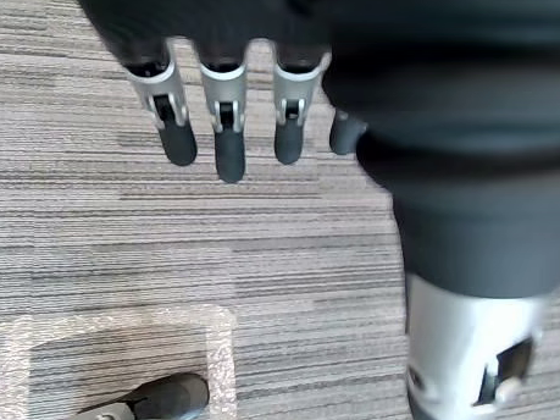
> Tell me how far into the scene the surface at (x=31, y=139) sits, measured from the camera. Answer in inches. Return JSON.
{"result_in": 22.2}
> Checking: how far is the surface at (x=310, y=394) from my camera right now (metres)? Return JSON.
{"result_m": 0.559}
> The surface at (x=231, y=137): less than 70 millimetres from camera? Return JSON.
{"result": false}
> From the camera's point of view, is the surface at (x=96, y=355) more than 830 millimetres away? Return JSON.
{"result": false}
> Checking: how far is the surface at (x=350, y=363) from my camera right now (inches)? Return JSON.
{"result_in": 23.2}
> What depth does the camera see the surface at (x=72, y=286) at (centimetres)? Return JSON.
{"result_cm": 52.1}
